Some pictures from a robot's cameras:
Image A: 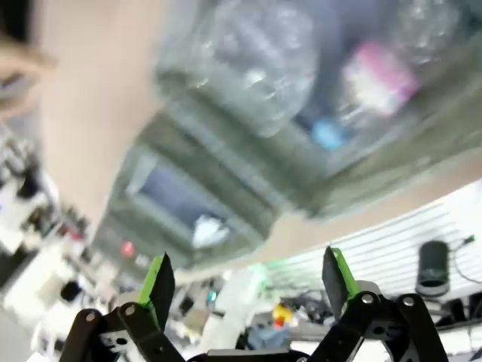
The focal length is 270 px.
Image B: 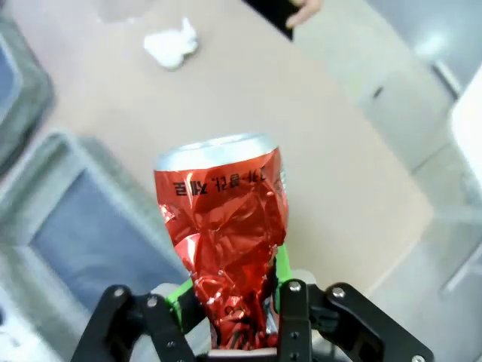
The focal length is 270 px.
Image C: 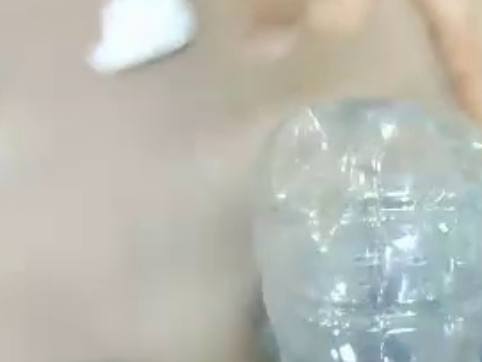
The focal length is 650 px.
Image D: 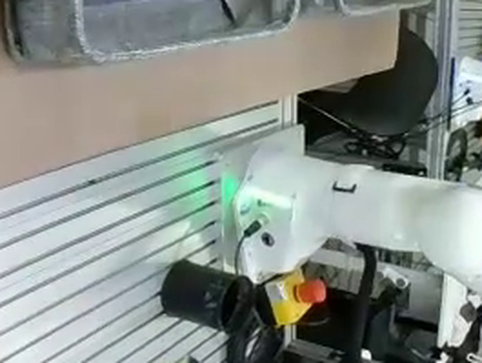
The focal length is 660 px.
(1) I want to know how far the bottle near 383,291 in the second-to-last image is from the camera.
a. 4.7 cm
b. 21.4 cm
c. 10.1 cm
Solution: c
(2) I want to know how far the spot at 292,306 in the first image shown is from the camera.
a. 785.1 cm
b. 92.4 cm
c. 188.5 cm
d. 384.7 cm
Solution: b
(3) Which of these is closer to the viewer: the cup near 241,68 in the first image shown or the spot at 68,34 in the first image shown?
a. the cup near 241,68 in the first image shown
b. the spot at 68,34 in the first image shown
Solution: a
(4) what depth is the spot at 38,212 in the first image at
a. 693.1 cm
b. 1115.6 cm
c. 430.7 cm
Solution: c
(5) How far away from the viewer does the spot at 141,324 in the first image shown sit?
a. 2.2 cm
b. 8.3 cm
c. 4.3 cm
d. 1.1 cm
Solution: b
